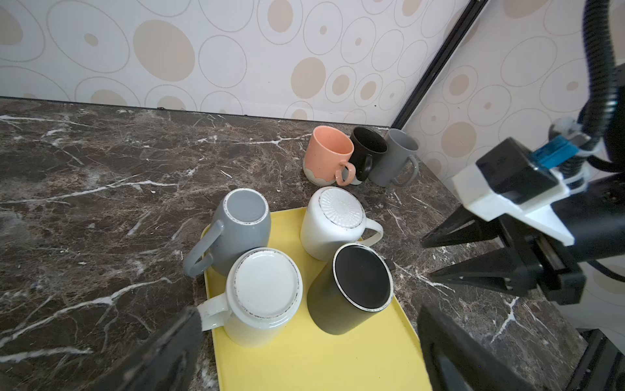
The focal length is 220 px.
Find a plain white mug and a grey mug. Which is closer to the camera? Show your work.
Plain white mug: at (259, 302), depth ≈ 21.8 cm
Grey mug: at (239, 230), depth ≈ 24.4 cm
Compare the depths: 21.8 < 24.4
Closer to the camera: plain white mug
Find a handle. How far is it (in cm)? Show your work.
Pixel: (192, 267)
Edges: (187, 275), (224, 228)
Apparent size = sqrt((224 - 187)^2 + (275 - 228)^2) = 60 px
Actual size ≈ 7.1 cm
Depth = focal length * actual size / apparent size = 220 * 7.1 / 60 = 26.0 cm
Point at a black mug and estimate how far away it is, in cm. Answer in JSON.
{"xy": [350, 292], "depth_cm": 23.9}
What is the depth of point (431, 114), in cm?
77.0
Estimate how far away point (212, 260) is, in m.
0.279
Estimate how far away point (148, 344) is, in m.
0.073
